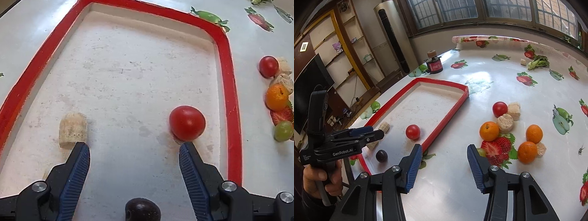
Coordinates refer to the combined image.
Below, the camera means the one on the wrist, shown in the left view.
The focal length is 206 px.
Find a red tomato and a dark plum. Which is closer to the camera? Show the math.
Red tomato: at (187, 122), depth ≈ 17.2 cm
Dark plum: at (142, 216), depth ≈ 12.5 cm
Depths: 12.5 < 17.2
Answer: dark plum
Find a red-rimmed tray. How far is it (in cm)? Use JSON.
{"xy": [230, 87], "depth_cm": 21.1}
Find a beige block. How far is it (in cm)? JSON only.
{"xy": [72, 129], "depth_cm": 15.5}
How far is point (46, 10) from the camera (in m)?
0.27
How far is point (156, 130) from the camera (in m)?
0.19
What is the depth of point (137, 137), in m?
0.18
